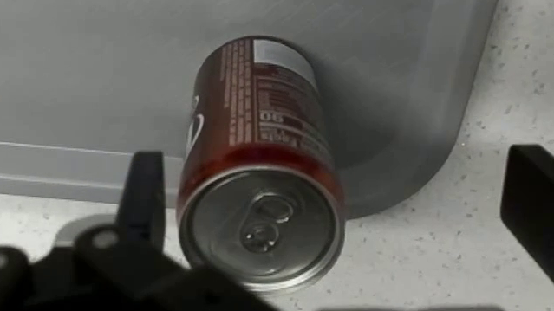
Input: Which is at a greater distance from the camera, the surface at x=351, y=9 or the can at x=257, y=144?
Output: surface at x=351, y=9
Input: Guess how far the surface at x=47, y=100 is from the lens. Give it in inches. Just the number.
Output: 11.6
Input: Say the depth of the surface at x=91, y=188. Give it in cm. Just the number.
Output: 30.6
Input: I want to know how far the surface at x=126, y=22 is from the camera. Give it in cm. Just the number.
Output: 27.5
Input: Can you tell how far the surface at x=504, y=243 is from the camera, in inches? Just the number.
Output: 14.0
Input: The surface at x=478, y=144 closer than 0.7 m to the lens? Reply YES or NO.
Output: YES
